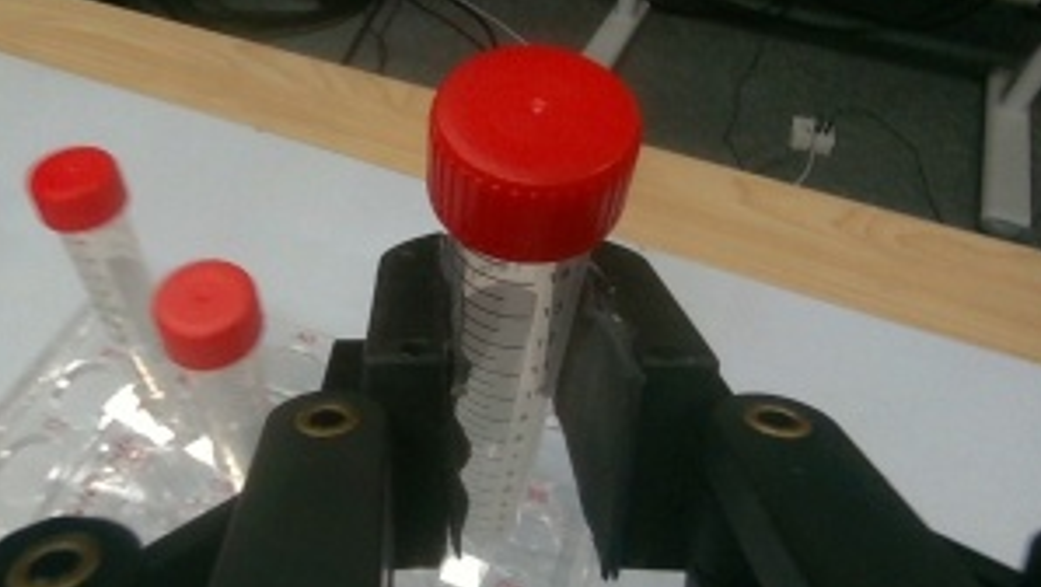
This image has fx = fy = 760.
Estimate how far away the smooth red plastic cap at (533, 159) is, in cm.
6.4
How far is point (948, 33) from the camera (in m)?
1.643
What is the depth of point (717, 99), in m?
1.467
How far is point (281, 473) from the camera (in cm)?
6.3
